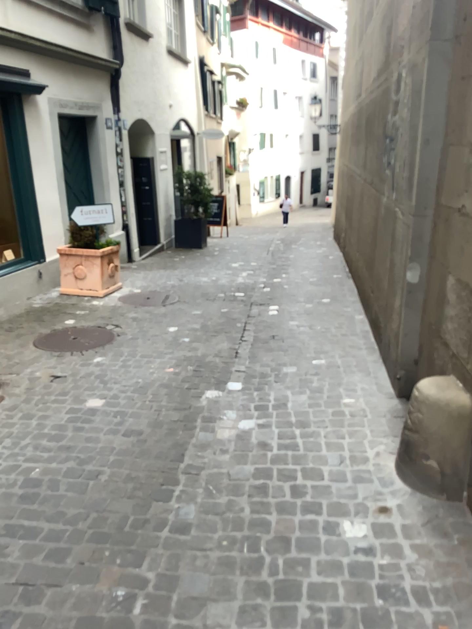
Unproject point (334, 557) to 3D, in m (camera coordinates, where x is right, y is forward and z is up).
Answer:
(0.38, 1.95, -0.95)

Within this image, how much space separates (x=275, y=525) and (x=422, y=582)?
594 millimetres

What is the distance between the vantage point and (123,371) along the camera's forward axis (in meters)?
3.79

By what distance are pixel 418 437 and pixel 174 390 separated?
167 centimetres

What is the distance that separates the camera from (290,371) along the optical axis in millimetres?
3738

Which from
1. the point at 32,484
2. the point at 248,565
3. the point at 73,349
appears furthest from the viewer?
the point at 73,349

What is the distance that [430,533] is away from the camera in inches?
81.7

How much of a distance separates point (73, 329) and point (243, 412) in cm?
225

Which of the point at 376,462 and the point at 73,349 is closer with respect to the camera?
the point at 376,462

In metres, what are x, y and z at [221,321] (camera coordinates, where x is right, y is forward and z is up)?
(-0.13, 4.91, -0.14)

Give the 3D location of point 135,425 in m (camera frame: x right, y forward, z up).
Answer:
(-0.58, 2.99, -0.68)

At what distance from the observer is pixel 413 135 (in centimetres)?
317

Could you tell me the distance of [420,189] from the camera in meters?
3.02

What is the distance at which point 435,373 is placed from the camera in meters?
2.83

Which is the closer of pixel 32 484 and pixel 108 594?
pixel 108 594

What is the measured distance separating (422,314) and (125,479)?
1876 millimetres

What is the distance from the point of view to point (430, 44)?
286 centimetres

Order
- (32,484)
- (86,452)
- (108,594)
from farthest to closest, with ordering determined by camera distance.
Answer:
(86,452)
(32,484)
(108,594)

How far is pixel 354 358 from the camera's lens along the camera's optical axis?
390 centimetres

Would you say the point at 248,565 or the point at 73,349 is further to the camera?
the point at 73,349

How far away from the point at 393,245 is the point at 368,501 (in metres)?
1.85

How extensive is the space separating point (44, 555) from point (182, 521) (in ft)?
1.80

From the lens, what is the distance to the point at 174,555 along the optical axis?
1994 mm
